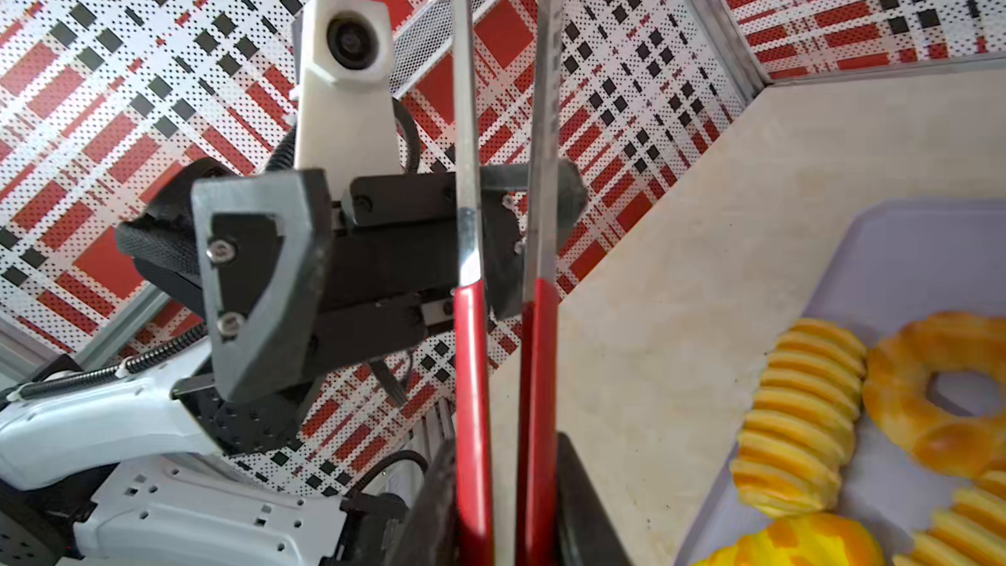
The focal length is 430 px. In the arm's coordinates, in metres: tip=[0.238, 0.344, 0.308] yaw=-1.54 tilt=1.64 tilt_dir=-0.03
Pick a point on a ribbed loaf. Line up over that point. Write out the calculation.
Ribbed loaf: at (799, 415)
Spot straight below the gripper: below the image
Offset right in the image: about 0.074 m
Offset up in the image: about 0.164 m
Image right, in the arm's axes = (cos(yaw), sin(yaw)) = (cos(-1.54), sin(-1.54)) = (0.031, -1.000)
Image up, in the arm's axes = (-sin(yaw), cos(yaw)) = (1.000, 0.031)
Move = offset right * image right + offset up * image up = 0.074 * (0.031, -1.000) + 0.164 * (1.000, 0.031) = (0.166, -0.069) m
Target = tip + move = (0.238, 0.344) + (0.166, -0.069) = (0.404, 0.275) m
Length of the move = sqrt(0.166^2 + (-0.069)^2) = 0.180 m
Lined up already (within 0.02 m)? 0.180 >= 0.02, so no
